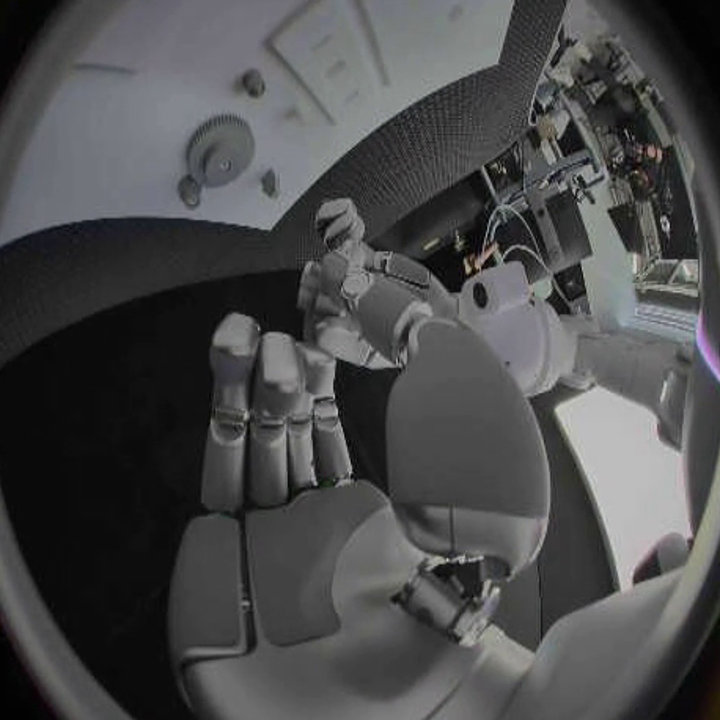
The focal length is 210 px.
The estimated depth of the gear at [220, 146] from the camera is 0.112 m.
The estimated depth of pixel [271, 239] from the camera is 0.325 m.
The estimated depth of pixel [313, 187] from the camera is 0.264 m.
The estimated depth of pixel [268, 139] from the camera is 0.147 m.
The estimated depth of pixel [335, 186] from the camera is 0.290 m.
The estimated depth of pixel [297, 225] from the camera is 0.336 m.
